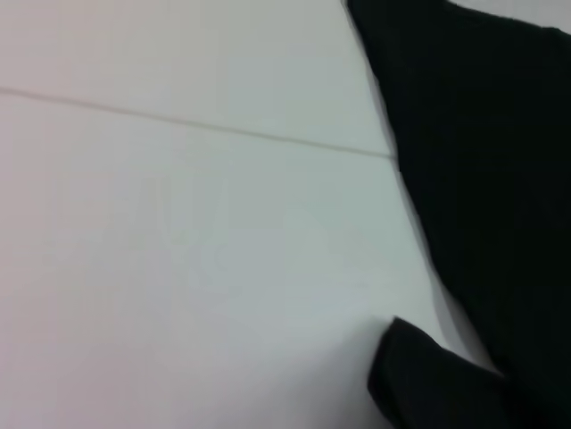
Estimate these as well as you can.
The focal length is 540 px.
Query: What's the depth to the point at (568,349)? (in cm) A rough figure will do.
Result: 29 centimetres
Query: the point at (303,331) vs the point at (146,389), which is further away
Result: the point at (303,331)
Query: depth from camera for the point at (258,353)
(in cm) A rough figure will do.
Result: 25 centimetres
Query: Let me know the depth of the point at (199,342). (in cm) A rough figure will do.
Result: 24 centimetres
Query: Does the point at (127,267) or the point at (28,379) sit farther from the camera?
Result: the point at (127,267)
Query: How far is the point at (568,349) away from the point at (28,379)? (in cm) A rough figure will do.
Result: 26 centimetres
